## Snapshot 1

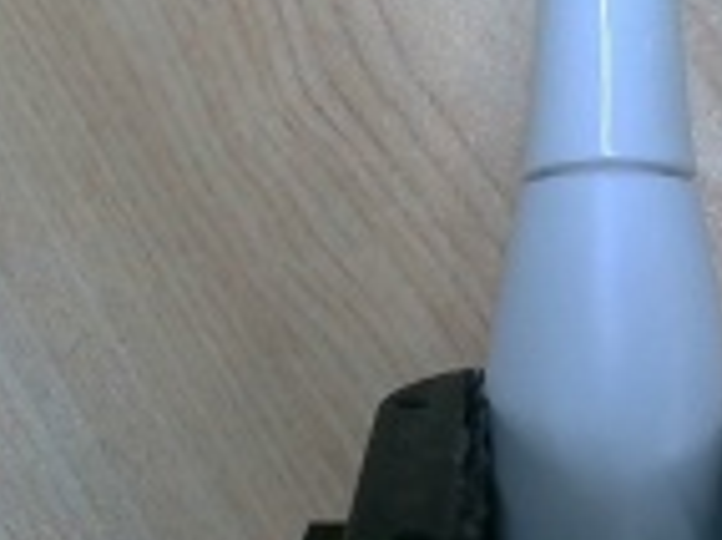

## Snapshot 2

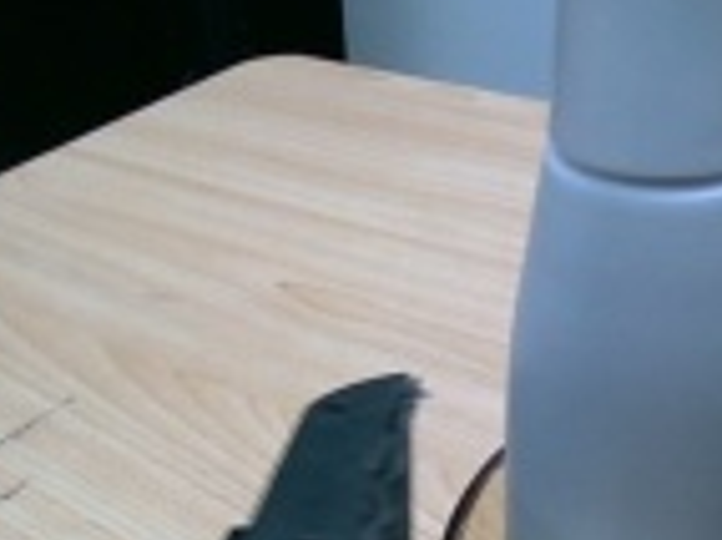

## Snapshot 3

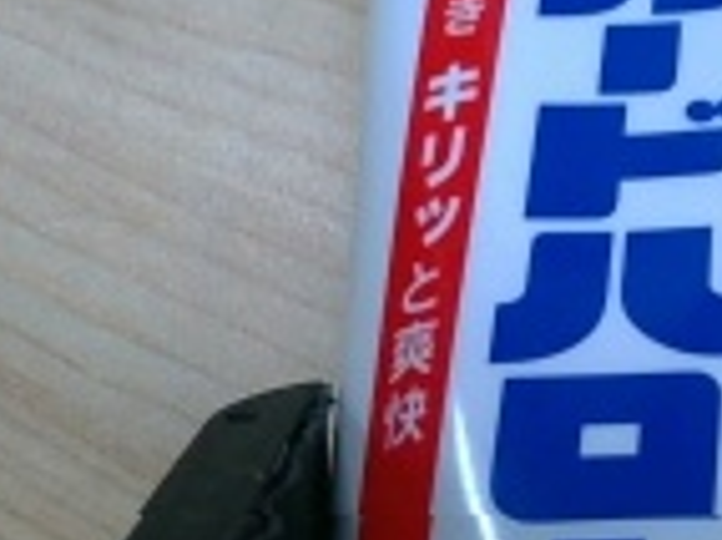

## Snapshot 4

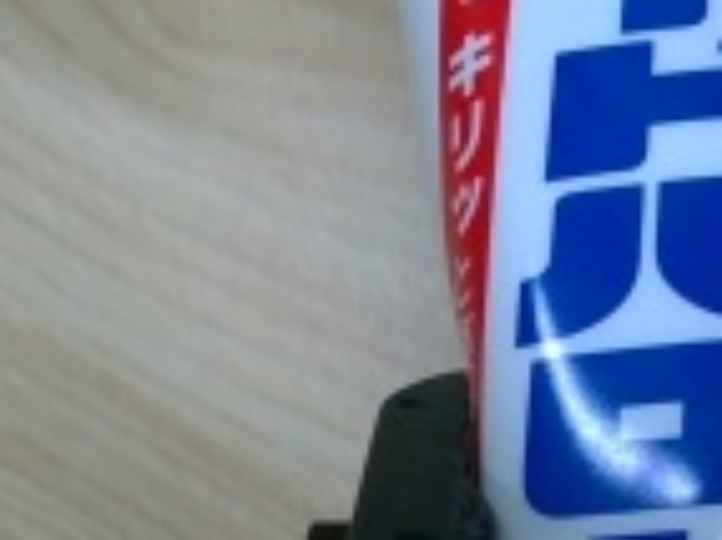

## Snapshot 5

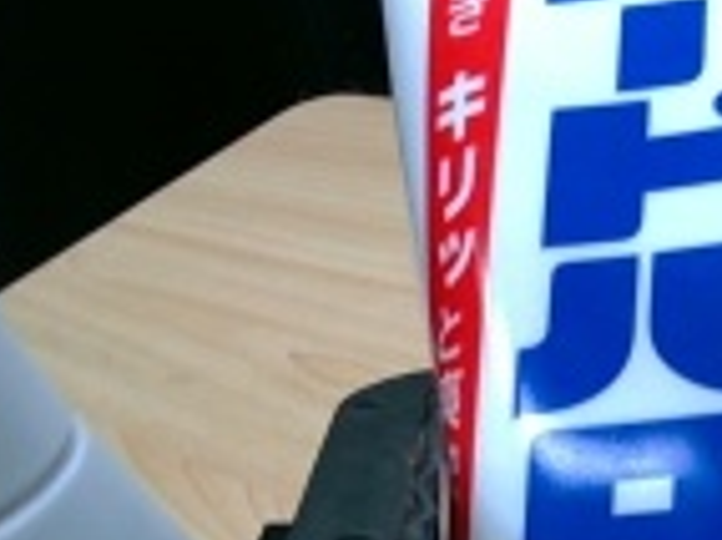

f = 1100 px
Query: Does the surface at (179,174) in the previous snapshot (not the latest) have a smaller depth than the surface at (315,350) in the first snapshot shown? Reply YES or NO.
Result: NO.
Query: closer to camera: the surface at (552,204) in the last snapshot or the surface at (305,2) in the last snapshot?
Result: The surface at (552,204) in the last snapshot.
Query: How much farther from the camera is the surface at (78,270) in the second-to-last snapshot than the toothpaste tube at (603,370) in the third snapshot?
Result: 3.0 inches.
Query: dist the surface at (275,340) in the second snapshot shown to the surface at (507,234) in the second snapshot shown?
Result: 3.8 inches.
